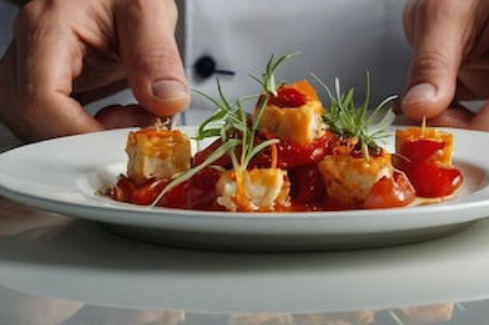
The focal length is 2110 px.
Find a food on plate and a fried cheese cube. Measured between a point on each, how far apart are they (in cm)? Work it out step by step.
Food on plate: at (290, 155), depth ≈ 98.6 cm
Fried cheese cube: at (352, 176), depth ≈ 95.4 cm
Difference in the image plane ≈ 2.9 cm
Depth difference = 98.6 - 95.4 = 3.2 cm
Total distance = √(difference in the image plane² + depth difference²) = √(2.9² + 3.2²) = 4.3 cm
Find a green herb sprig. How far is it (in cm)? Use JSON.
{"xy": [358, 117], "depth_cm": 101.7}
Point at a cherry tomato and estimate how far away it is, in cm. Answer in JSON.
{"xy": [390, 192], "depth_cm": 95.5}
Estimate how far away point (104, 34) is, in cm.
126.2
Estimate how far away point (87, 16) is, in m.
1.245
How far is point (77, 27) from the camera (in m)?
1.235
